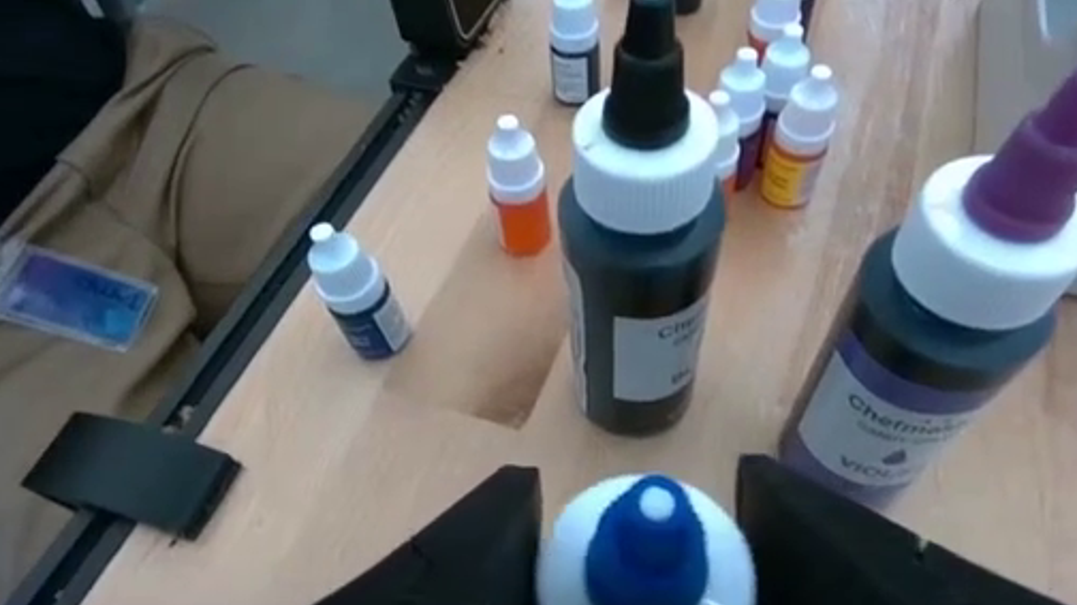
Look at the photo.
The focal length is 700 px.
For a robot that picked up the purple-tipped bottle at pixel (943, 326), which way would it carry it to reach the food coloring bottle at pixel (349, 283), left or right in the frame?

left

Against the purple-tipped bottle at pixel (943, 326), is the food coloring bottle at pixel (349, 283) nearer to or farther from the camera? Reply closer or farther.

farther

From the camera's view, compared with the food coloring bottle at pixel (349, 283), is the black-tipped bottle at pixel (640, 206) right or left?

right

To reach the purple-tipped bottle at pixel (943, 326), which vertical direction in the picture must the black-tipped bottle at pixel (640, 206) travel?

down

Look at the food coloring bottle at pixel (349, 283). Is the black-tipped bottle at pixel (640, 206) closer to the camera than that, or farther?

closer

